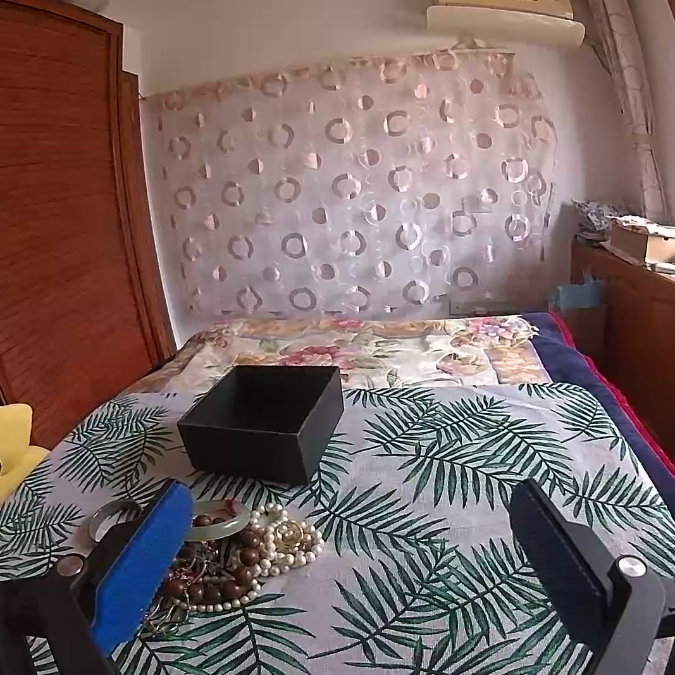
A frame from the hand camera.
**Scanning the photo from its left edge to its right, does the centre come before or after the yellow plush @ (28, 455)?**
after

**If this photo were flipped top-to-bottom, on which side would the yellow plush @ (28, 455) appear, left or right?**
left

